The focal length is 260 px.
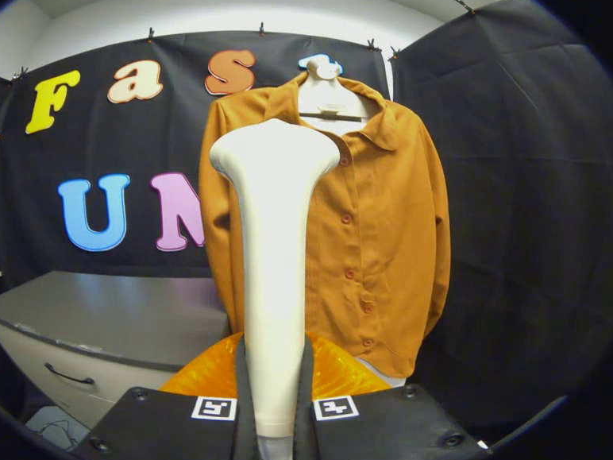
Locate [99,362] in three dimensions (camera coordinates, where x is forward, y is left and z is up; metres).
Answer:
(0.212, 0.260, -0.205)

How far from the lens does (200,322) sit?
13.39 inches

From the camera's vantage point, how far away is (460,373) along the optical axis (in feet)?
2.249

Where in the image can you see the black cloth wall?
(526, 187)

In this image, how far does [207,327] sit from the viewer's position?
0.328 meters

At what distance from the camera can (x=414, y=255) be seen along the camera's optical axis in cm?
45.6

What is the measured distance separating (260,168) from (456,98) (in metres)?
1.051

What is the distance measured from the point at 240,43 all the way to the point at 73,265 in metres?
1.307

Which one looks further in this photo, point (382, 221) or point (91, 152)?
point (91, 152)

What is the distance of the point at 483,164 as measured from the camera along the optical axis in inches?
28.14

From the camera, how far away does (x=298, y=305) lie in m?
0.119

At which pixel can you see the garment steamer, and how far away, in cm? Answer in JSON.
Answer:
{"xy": [273, 244], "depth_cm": 11.9}

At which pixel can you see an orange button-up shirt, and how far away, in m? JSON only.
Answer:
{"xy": [383, 227], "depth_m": 0.437}

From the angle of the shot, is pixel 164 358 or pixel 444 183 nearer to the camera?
pixel 164 358

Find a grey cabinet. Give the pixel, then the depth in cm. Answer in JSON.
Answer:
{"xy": [113, 322], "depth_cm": 29.8}

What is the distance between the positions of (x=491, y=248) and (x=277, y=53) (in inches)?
48.16

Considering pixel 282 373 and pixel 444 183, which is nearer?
pixel 282 373

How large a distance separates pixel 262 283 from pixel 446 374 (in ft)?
3.459

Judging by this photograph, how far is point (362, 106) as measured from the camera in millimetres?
438

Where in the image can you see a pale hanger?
(324, 88)

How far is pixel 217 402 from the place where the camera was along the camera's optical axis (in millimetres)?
63

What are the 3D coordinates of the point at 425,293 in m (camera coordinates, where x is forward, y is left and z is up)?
(0.472, -0.241, -0.146)
